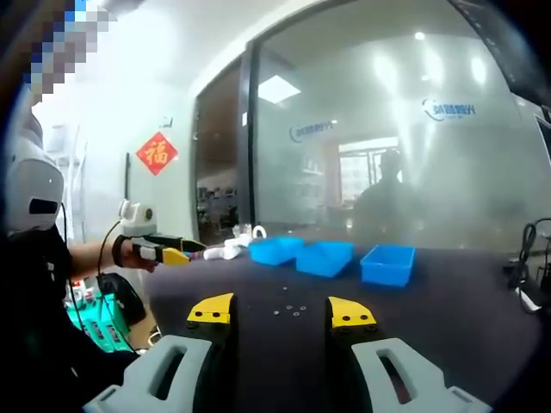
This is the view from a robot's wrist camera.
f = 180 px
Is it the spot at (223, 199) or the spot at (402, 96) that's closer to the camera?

The spot at (402, 96).

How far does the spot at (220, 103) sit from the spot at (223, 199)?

88.3 cm.

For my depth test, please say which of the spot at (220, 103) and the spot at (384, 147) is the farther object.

The spot at (220, 103).

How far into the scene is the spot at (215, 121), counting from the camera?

143.5 cm.

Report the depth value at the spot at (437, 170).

45.9 cm.

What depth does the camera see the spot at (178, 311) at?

26.3 cm.

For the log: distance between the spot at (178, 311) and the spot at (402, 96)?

92.2 cm.

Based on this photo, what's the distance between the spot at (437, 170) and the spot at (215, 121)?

166.6 cm.

